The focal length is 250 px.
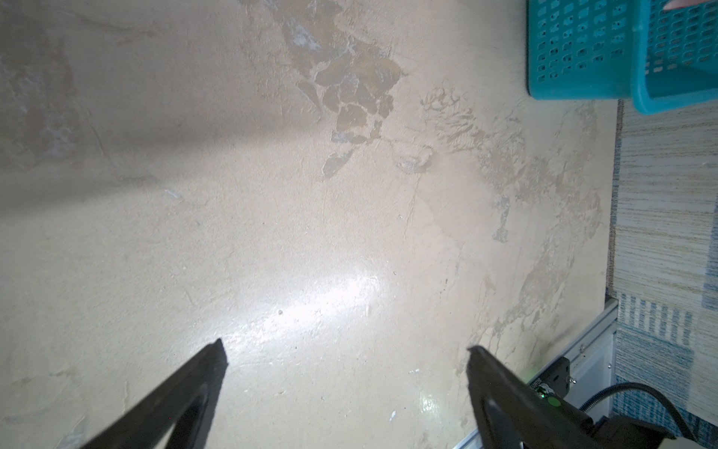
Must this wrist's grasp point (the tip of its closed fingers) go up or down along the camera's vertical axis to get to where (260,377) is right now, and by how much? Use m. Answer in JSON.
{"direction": "down", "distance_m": 0.072}

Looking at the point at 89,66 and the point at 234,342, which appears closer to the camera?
the point at 89,66

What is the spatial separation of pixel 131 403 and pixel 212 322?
6.7 cm

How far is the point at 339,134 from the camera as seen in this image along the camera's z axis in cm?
21.0

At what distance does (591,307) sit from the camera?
18.30 inches

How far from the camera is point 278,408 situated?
0.22 metres

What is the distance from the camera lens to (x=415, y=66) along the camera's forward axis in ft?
0.77

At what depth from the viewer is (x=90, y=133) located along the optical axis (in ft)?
0.47

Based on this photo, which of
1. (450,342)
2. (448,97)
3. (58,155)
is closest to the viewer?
(58,155)

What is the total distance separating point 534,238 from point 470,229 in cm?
13.5

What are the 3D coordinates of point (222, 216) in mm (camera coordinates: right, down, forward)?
(-88, 0, 179)

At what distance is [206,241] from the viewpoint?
6.96 inches

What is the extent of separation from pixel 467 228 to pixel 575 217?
0.821ft

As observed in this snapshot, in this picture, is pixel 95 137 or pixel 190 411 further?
pixel 95 137

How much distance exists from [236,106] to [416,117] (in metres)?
0.16

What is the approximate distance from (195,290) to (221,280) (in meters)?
0.02

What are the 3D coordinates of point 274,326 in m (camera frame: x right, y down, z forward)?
(-0.059, 0.084, 0.205)

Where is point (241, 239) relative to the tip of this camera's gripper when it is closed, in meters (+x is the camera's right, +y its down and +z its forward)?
(-0.077, -0.035, 0.093)

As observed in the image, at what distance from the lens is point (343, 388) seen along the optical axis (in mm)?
242

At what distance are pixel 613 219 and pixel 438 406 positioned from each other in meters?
0.49

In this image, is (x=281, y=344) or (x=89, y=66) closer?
(x=89, y=66)

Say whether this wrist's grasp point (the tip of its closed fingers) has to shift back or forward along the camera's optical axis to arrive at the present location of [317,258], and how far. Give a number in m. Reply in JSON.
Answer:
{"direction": "forward", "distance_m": 0.121}

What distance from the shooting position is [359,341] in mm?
244

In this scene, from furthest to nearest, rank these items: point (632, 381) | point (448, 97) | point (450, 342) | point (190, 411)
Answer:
point (632, 381), point (450, 342), point (448, 97), point (190, 411)

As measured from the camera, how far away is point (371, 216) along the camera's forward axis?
23.3 cm

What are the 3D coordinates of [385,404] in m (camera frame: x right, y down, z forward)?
(0.042, 0.189, 0.270)

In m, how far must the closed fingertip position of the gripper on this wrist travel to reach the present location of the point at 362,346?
0.17
